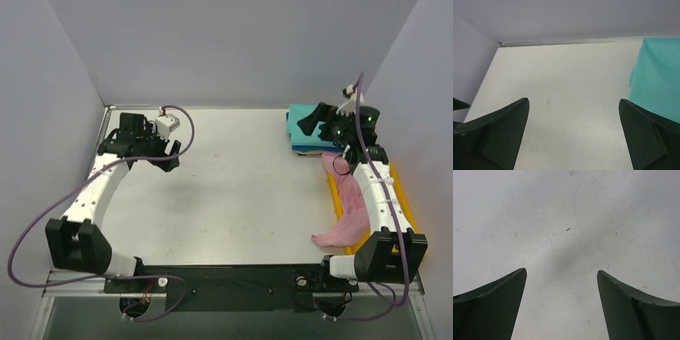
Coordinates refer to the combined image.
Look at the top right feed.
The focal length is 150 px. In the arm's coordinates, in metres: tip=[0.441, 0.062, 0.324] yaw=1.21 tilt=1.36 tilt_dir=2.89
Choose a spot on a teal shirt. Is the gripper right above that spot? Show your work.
Teal shirt: at (667, 79)
Where the gripper would land: (627, 139)
Gap right in the picture ≈ 0.119 m
Gap up in the picture ≈ 0.113 m
Picture right, in the arm's axes = (cos(yaw), sin(yaw)) = (cos(1.21), sin(1.21)) = (0.353, 0.936)
Picture up, in the arm's axes = (-sin(yaw), cos(yaw)) = (-0.936, 0.353)
Move = gap right * picture right + gap up * picture up = 0.119 * (0.353, 0.936) + 0.113 * (-0.936, 0.353) = (-0.064, 0.151) m
Goal = tip + move = (0.441, 0.062) + (-0.064, 0.151) = (0.377, 0.213) m
Length of the move = sqrt((-0.064)^2 + 0.151^2) = 0.164 m
Lined up (within 0.02 m)? 0.164 >= 0.02, so no
